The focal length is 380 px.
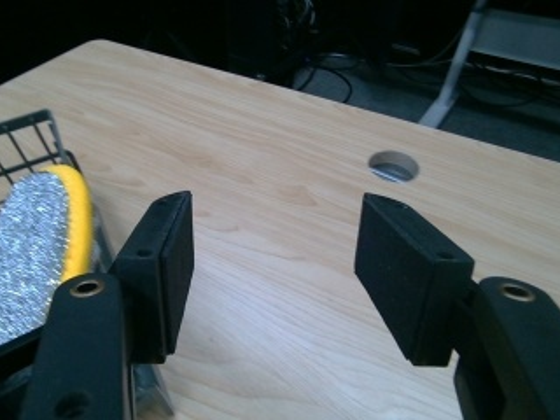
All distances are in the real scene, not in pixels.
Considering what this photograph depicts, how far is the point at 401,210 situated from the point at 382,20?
1.540 meters

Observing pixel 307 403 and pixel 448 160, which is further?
pixel 448 160

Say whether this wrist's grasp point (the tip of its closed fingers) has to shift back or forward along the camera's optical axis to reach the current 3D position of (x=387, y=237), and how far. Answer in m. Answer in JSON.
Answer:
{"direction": "back", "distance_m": 0.022}

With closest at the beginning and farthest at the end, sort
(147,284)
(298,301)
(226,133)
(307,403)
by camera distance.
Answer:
1. (147,284)
2. (307,403)
3. (298,301)
4. (226,133)

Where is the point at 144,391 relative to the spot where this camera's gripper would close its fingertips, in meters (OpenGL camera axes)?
(-0.072, -0.092, -0.088)

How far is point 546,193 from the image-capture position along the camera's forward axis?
0.374m

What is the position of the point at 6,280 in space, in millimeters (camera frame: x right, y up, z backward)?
(-133, -34, -172)

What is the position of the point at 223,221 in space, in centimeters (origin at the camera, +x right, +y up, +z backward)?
(-5.3, -1.0, -34.5)

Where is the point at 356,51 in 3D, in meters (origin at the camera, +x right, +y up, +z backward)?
(0.374, 0.790, -1.933)

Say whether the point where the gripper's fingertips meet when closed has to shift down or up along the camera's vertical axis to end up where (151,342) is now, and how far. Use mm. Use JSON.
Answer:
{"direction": "down", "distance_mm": 20}

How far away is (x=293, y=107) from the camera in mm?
475

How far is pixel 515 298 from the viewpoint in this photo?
0.226 ft

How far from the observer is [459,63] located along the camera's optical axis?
146.6 cm

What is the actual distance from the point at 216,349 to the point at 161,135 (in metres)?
0.270

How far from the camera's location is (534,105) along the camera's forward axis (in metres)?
1.654

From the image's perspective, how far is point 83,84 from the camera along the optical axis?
0.522 metres

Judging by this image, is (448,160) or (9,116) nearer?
(448,160)

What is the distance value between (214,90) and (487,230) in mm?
359

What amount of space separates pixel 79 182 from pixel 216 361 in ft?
0.486

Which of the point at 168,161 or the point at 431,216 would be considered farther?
the point at 168,161

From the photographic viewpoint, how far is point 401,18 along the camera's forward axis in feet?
4.517

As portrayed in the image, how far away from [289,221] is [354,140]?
14.0 centimetres

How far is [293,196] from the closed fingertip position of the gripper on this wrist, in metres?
0.255

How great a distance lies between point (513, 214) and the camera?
35.5 centimetres

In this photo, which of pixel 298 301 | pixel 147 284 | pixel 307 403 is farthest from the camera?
pixel 298 301

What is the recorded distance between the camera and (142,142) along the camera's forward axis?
427 millimetres

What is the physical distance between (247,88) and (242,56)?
1228 millimetres
